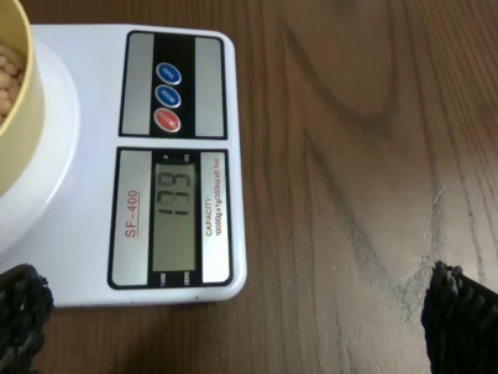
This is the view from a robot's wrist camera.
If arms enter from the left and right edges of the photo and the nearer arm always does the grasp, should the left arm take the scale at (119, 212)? Yes
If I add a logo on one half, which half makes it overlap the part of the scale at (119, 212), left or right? Left
